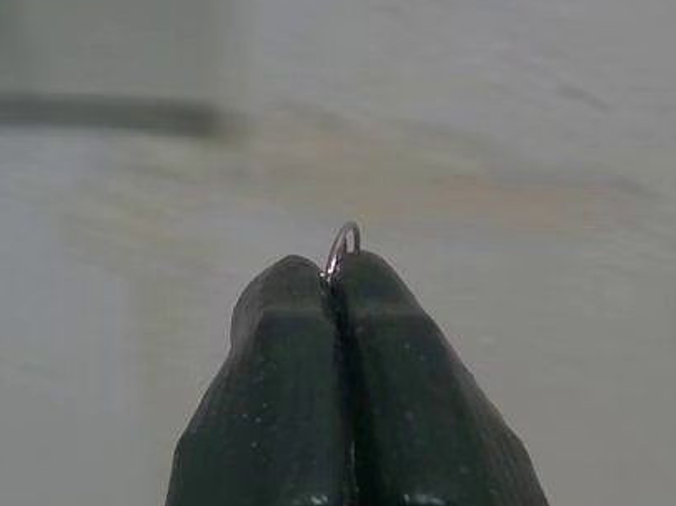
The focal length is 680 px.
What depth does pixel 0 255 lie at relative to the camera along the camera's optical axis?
0.815 ft

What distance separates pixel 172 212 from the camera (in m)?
0.233

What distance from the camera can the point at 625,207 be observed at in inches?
8.69

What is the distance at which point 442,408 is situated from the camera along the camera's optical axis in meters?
0.066

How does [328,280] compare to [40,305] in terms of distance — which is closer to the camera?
[328,280]

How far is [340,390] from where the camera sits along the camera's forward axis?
0.226 ft

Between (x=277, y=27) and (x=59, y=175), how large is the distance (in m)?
0.094

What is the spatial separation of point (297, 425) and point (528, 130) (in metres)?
0.171

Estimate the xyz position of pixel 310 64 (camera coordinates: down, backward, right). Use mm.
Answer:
(-58, -207, -9)

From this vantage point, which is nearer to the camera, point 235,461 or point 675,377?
point 235,461

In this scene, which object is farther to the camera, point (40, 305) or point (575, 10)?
point (40, 305)

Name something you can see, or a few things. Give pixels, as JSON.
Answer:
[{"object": "thin silver metal key ring", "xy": [342, 250]}]

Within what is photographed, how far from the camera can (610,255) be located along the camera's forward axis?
22.8 centimetres

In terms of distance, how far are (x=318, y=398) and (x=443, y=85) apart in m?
0.160

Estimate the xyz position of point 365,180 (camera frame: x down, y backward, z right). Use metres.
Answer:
(-0.023, -0.224, 0.008)

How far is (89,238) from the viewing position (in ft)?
0.792

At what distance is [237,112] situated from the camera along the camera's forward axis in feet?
0.707

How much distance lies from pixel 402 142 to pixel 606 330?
95 mm
